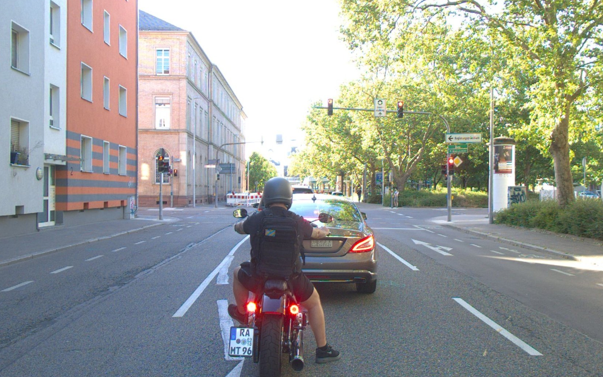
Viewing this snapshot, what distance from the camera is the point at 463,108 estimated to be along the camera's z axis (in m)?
51.1

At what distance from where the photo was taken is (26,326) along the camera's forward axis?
6938 mm

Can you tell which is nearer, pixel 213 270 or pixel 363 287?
pixel 363 287

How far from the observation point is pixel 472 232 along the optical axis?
23.3 meters

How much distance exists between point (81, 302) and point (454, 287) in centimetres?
568

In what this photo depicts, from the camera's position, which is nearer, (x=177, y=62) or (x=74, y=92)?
(x=74, y=92)

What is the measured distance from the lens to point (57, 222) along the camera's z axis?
2196 cm

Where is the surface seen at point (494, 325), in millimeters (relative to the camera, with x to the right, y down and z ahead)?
(2212, 1505, 6772)

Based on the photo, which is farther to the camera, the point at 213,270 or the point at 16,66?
the point at 16,66

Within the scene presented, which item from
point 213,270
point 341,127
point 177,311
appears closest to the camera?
point 177,311

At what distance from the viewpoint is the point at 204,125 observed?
58137 mm

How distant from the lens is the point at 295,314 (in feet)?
14.3

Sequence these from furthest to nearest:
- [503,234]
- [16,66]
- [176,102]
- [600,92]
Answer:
[176,102] → [600,92] → [503,234] → [16,66]

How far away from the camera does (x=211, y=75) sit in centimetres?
6067

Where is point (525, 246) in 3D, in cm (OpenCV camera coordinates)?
(666, 165, 1754)

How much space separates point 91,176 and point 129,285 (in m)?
15.9

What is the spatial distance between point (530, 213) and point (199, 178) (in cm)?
3703

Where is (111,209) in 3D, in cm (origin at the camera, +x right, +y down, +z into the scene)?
(-885, 92, 2771)

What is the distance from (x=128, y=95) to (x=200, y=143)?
83.3 feet

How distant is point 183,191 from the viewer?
4819 cm

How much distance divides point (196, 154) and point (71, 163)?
103 ft

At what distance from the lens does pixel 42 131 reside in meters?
19.7

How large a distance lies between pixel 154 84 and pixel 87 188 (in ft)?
85.0
